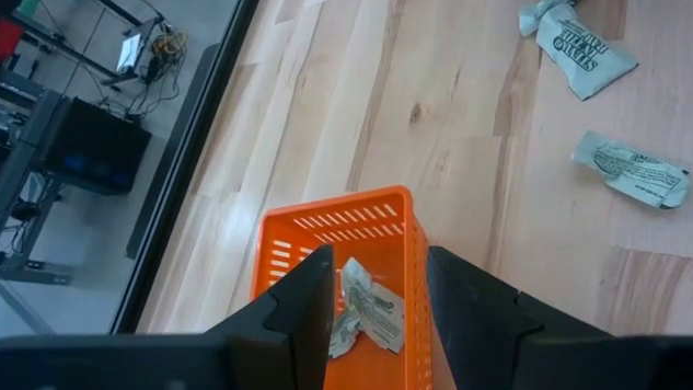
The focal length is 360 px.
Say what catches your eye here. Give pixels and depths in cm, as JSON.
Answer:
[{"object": "basket", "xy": [283, 236], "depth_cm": 25.1}]

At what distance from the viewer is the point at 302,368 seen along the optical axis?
2.56 inches

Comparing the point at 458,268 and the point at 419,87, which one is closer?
the point at 458,268

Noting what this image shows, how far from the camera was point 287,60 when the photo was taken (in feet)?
1.293

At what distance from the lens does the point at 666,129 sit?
184 mm

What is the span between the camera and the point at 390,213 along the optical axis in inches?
8.45

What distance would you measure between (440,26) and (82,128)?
243.7 cm

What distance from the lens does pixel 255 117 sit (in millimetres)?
391

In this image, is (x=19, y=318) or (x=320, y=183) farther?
(x=19, y=318)

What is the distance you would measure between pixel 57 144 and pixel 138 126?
458 millimetres

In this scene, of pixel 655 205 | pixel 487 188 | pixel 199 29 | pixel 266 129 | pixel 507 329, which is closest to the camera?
pixel 507 329

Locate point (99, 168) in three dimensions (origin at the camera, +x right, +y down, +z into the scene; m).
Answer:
(-1.499, -0.162, 2.142)

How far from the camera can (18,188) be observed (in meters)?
2.041

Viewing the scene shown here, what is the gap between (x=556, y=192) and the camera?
0.203 m

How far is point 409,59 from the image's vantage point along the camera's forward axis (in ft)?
0.977

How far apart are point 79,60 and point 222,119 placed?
315.2 cm

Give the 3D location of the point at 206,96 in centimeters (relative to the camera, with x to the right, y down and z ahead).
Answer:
(-17.2, -12.0, 43.7)

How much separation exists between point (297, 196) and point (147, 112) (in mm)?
2653
